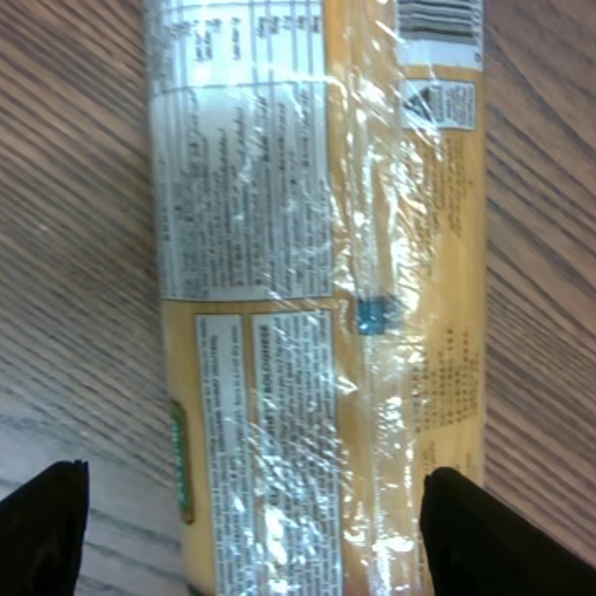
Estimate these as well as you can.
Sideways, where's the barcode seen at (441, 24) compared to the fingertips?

right by 40 mm

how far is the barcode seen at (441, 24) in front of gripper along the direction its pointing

59 mm

